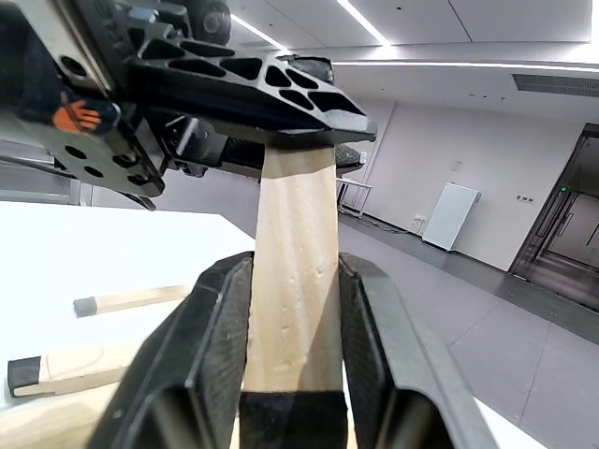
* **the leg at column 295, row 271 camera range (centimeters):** 9
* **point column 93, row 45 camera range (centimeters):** 8
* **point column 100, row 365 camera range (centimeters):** 26
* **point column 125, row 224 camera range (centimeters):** 61
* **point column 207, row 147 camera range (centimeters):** 14
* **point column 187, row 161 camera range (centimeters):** 14
